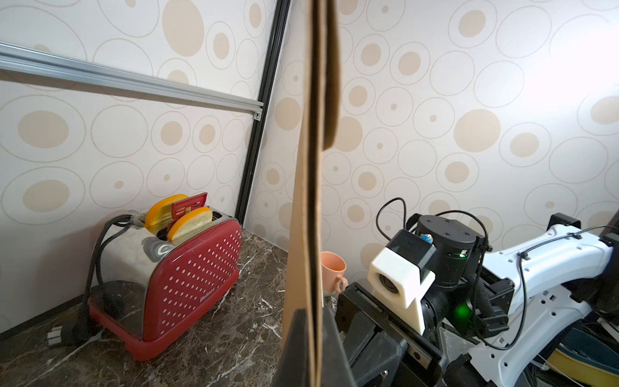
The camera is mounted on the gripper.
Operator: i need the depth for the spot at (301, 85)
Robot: It's about 30.9 in away.
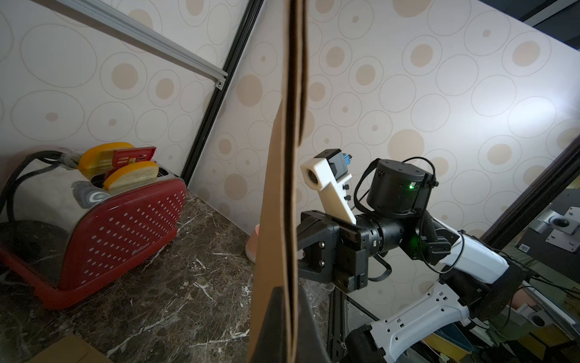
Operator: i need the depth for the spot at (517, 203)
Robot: It's about 23.6 in away.
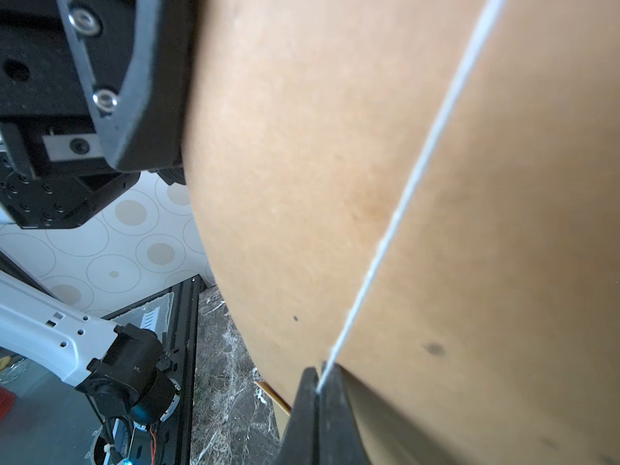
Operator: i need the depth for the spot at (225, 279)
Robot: It's about 4.5 in away.
